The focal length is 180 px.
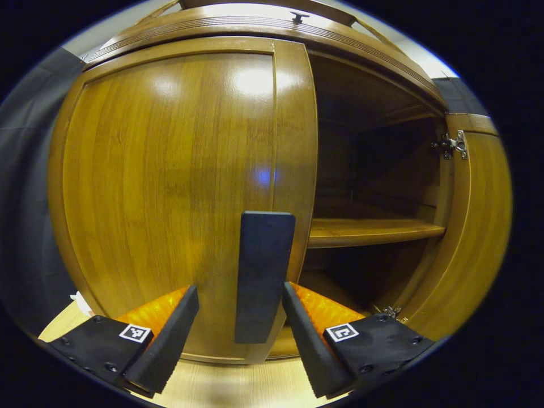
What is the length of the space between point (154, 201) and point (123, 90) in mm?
123

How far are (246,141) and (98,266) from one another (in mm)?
202

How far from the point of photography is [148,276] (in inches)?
4.94

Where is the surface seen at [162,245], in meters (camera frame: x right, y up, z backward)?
(-0.086, -0.038, -0.122)

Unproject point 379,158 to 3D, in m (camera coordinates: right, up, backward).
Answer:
(0.269, 0.121, -0.375)

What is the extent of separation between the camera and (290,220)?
0.121 m

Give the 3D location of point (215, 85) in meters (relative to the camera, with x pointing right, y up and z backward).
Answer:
(-0.037, 0.102, -0.104)

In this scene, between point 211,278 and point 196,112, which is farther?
point 211,278

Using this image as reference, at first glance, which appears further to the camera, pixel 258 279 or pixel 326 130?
pixel 326 130

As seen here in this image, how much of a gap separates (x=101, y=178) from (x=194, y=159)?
3.45 inches

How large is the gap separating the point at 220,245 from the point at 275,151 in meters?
0.089

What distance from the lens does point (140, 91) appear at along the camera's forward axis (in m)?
0.091

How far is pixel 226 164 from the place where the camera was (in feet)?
0.392

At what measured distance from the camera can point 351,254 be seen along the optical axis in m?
0.479

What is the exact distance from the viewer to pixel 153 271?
125mm

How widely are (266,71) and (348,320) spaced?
0.200 metres

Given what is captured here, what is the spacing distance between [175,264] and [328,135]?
49.5cm

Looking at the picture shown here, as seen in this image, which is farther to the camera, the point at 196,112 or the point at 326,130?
the point at 326,130

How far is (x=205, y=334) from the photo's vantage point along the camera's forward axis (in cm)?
15.3

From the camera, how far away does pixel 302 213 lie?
137 mm

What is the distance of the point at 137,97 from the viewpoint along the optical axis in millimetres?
92
